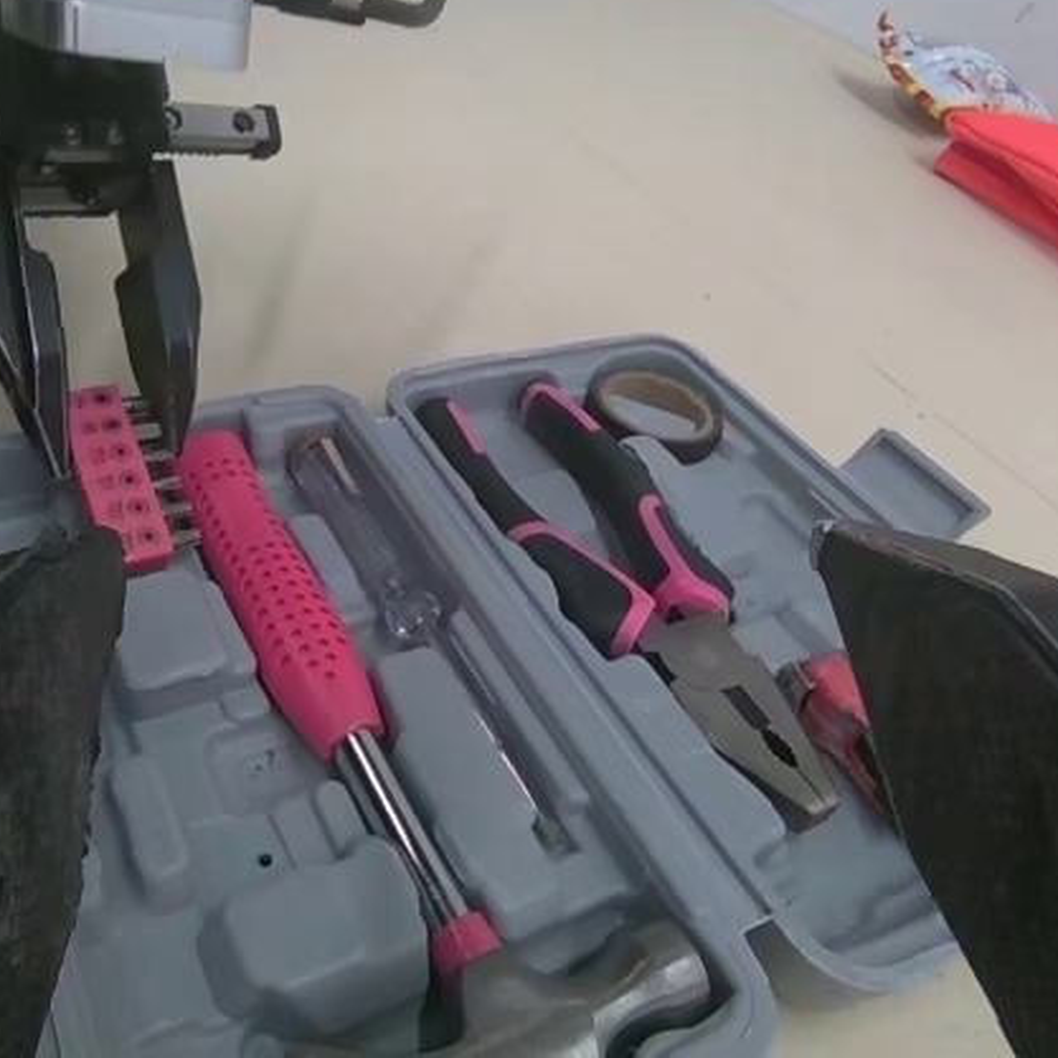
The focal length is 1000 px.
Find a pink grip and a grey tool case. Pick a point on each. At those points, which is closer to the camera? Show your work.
Pink grip: at (313, 671), depth ≈ 21.3 cm
Grey tool case: at (249, 924), depth ≈ 17.3 cm
Depths: 17.3 < 21.3
Closer to the camera: grey tool case
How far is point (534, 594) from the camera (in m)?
0.245
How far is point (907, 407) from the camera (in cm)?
38.1
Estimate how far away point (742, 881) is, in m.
0.195
